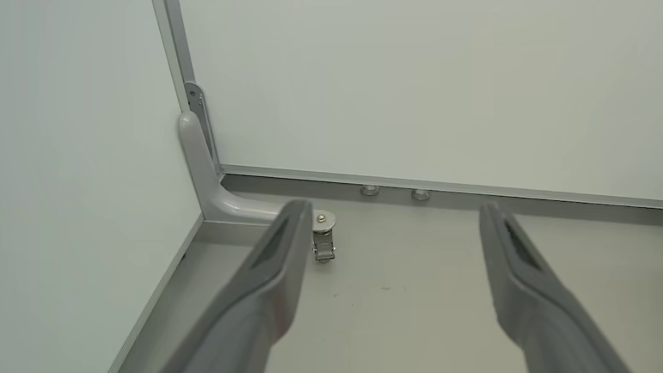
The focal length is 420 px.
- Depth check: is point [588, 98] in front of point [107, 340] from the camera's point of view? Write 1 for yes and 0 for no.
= 0
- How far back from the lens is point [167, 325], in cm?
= 59.8
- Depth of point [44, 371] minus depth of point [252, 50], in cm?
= -23.8
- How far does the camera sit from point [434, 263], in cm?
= 66.7
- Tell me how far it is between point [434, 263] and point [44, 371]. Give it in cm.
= 50.3
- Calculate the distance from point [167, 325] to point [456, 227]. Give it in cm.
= 47.7
